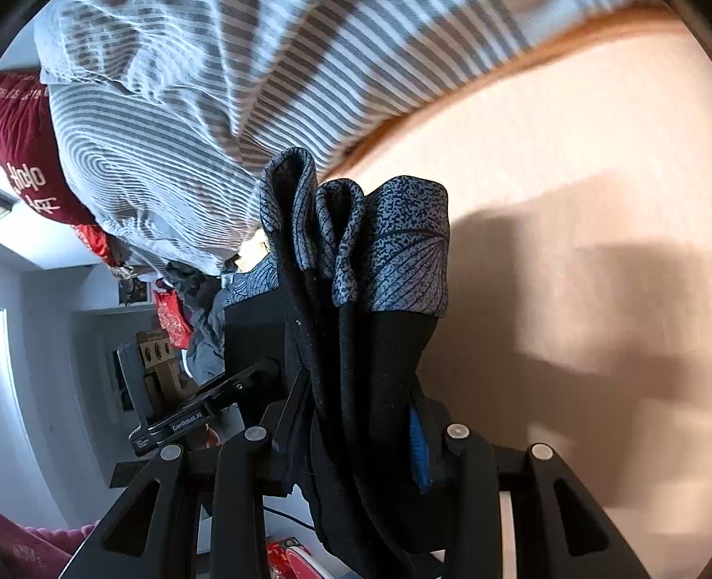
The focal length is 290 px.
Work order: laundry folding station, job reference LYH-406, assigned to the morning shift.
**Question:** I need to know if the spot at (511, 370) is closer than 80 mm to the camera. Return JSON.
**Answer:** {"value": false}

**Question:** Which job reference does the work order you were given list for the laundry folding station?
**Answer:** The job reference is LYH-406.

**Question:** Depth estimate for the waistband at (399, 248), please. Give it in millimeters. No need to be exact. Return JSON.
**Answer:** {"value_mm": 99}

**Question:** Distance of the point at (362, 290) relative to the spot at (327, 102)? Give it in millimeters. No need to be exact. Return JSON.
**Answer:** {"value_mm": 210}

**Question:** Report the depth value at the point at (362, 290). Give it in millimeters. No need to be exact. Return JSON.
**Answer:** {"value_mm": 98}

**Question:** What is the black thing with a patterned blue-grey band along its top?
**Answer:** A folded piece of fabric, likely a garment

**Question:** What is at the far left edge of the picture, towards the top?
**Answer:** A dark red bag or cloth with white lettering

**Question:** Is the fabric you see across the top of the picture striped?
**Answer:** Yes, it's striped.

